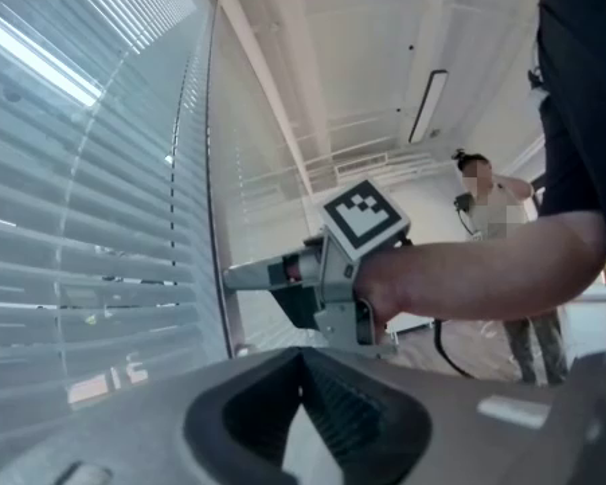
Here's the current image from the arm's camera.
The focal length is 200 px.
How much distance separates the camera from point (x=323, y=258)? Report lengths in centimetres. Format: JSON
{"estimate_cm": 17.1}
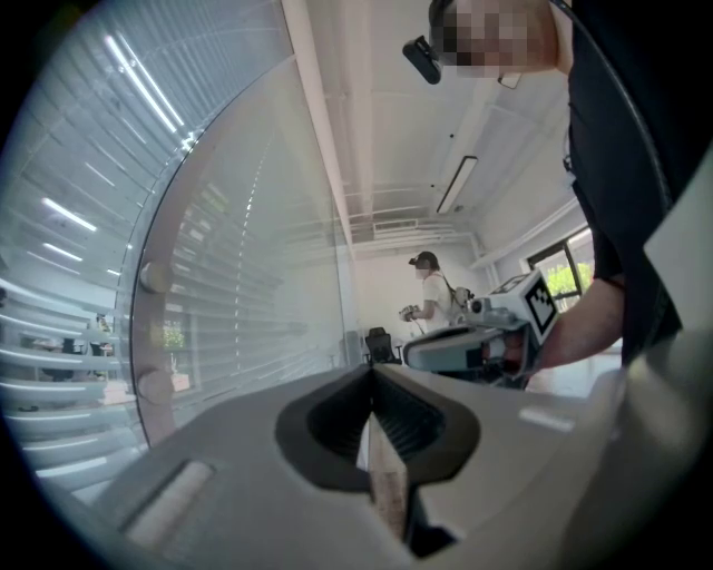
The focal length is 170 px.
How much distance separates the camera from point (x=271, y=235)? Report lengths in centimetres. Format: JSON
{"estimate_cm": 38.5}
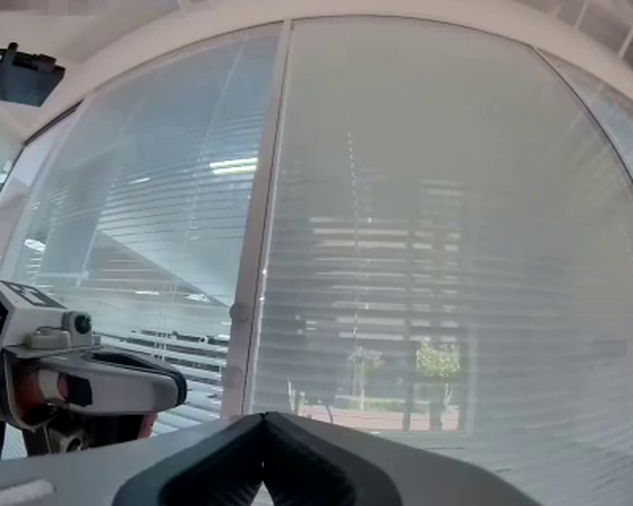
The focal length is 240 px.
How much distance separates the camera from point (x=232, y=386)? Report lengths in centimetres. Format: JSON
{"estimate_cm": 29.5}
